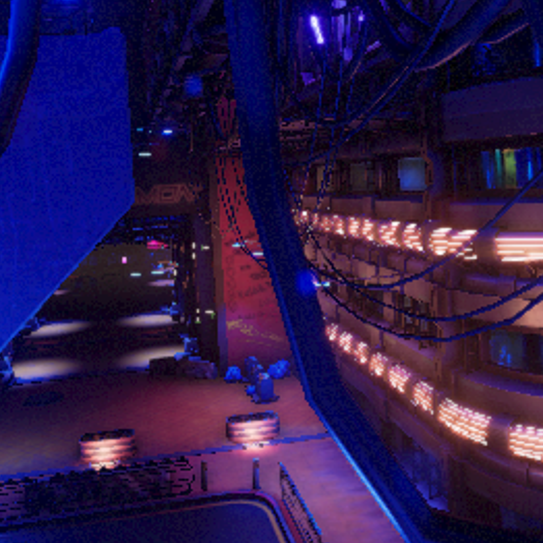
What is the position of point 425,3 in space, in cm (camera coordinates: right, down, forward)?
(429, -754, 1774)

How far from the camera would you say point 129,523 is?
931 inches

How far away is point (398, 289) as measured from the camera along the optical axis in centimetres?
2198

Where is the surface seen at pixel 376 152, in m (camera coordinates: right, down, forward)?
(3.63, -4.30, 23.02)

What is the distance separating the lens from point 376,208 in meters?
23.6

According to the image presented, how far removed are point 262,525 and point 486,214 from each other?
500 inches

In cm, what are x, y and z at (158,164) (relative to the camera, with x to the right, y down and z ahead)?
(-673, -650, 3841)

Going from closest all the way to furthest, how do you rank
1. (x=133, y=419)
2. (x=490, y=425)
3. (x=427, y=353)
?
(x=490, y=425) → (x=427, y=353) → (x=133, y=419)

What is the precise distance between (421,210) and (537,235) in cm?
459

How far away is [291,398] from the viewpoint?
3459 centimetres

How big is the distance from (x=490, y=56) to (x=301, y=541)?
15257 millimetres

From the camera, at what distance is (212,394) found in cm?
3581

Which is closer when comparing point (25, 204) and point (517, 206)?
point (25, 204)

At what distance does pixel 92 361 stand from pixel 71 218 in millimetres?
35102

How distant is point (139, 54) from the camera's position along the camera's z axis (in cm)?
3692

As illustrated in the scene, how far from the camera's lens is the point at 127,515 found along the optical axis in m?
24.2

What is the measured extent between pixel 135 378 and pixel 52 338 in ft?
46.3

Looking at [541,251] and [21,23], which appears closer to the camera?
[21,23]

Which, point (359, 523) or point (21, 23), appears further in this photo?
point (359, 523)

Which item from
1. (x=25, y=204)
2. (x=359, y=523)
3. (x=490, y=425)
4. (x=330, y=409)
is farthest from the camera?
(x=359, y=523)

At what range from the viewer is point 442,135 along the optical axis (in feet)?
59.5

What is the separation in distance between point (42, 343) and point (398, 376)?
113ft

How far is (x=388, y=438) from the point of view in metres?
25.9
